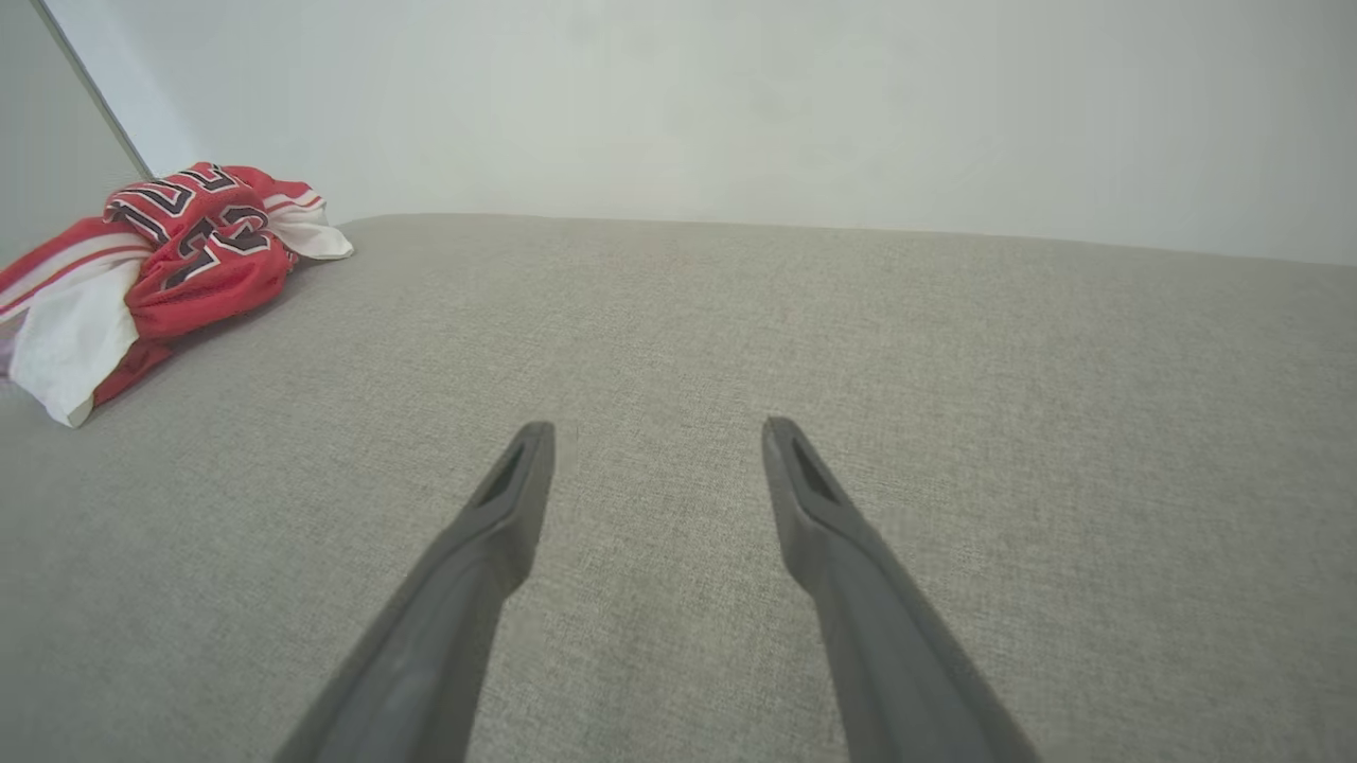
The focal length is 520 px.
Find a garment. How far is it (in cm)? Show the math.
Position in the image: (157, 268)
Edge pixels: (109, 197), (192, 328)
Apparent size = √((192 - 109)² + (328 - 197)²) = 155 px
Physical size ≈ 10.1 cm
Depth = focal length × physical size / apparent size = 520 × 10.1 / 155 = 33.9 cm
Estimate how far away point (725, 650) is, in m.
0.15
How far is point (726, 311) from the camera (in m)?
0.28
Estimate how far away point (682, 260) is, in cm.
34.4
